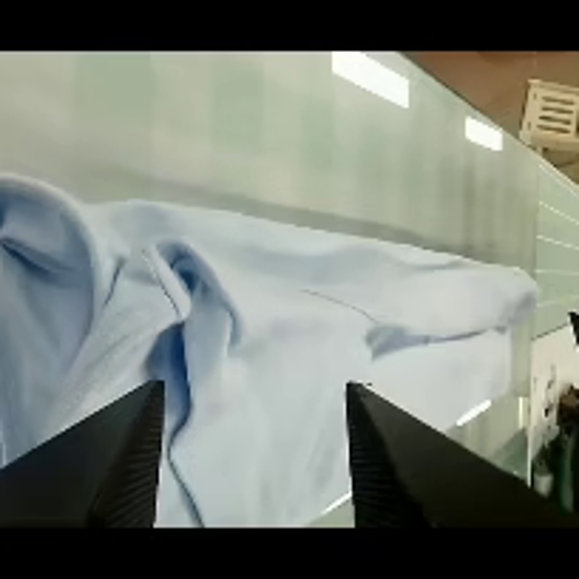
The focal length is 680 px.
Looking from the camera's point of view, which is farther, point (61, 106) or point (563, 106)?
point (563, 106)

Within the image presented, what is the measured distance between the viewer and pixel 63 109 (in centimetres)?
23.1

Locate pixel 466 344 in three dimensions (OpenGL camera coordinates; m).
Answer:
(0.164, -0.051, -0.637)

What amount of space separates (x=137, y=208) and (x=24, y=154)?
0.041 m

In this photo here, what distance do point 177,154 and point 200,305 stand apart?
0.279 ft

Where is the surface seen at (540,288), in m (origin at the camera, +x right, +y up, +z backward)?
(0.357, 0.002, -0.982)

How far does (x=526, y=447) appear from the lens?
3.138 ft

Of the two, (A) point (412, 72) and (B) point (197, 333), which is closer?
(B) point (197, 333)

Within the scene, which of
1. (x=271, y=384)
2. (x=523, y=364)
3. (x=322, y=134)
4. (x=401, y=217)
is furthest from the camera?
(x=523, y=364)

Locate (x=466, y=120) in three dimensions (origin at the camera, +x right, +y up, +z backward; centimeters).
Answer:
(16.2, 15.5, -63.2)

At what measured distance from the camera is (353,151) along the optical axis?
0.430m

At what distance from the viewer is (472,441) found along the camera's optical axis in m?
0.710

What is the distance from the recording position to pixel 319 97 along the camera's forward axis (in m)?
0.389

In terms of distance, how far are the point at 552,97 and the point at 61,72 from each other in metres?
2.102

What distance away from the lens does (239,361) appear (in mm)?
259

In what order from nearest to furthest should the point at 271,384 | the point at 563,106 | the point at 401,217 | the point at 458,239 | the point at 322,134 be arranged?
the point at 271,384
the point at 322,134
the point at 401,217
the point at 458,239
the point at 563,106

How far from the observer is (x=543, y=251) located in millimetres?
981

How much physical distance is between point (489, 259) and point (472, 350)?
0.408 ft

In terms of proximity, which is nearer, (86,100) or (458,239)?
(86,100)

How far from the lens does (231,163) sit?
1.037 feet

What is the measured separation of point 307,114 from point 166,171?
0.127 m

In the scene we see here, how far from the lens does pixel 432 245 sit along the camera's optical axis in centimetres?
57.0

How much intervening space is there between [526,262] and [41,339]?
2.576 ft
